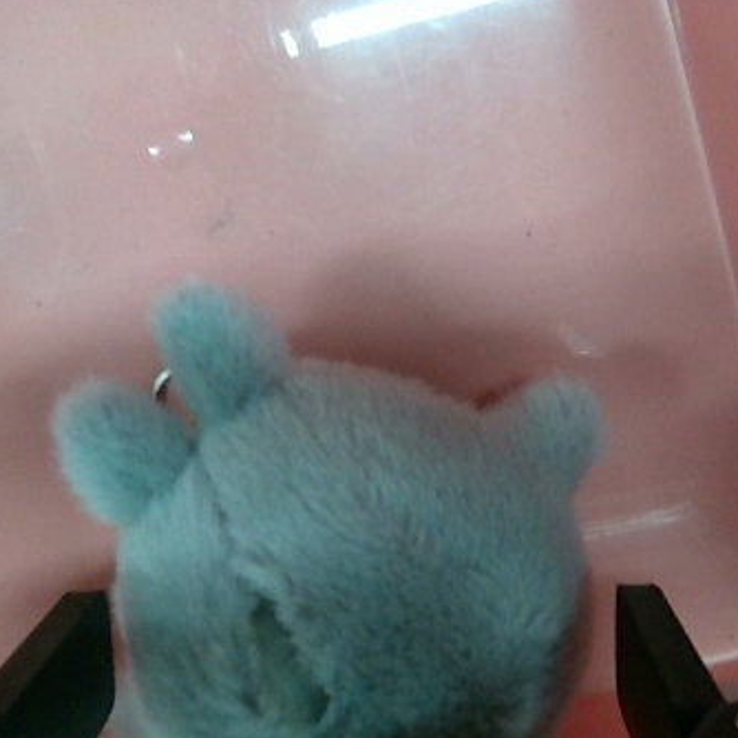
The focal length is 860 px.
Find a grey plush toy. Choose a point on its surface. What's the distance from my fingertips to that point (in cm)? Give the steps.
Where the fingertips would meet: at (364, 604), depth ≈ 16.4 cm
Grey plush toy: at (354, 566), depth ≈ 13.1 cm
Forward = object depth − fingertip depth = 13.1 − 16.4 = -3.3 cm
Right of the fingertips ≈ 0.1 cm
Down from the fingertips ≈ -1.8 cm
Distance = √(forward² + right² + down²) = √((-3.3)² + 0.1² + (-1.8)²) = 3.8 cm
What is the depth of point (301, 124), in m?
0.18
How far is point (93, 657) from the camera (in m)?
0.14
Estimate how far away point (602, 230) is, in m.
0.18
